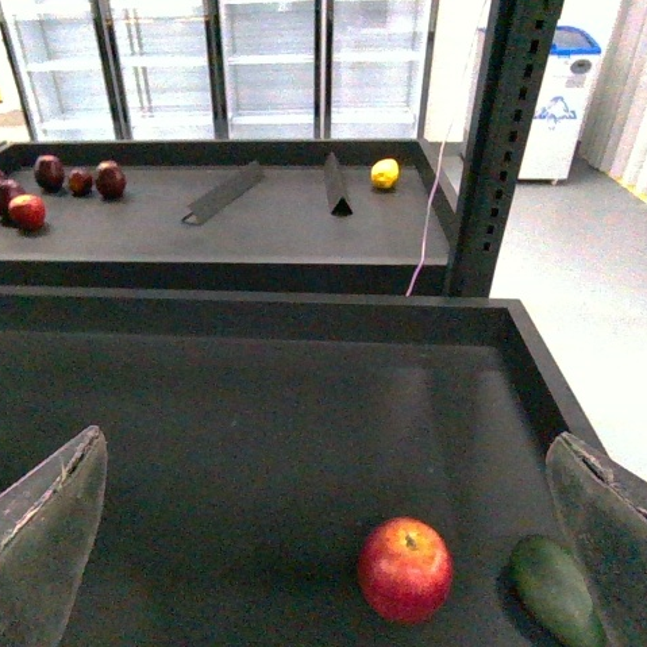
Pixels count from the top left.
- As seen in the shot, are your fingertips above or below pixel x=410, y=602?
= above
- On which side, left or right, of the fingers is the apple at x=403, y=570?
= right
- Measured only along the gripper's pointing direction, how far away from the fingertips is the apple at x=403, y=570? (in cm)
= 21.0
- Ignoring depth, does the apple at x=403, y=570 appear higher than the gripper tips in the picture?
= no
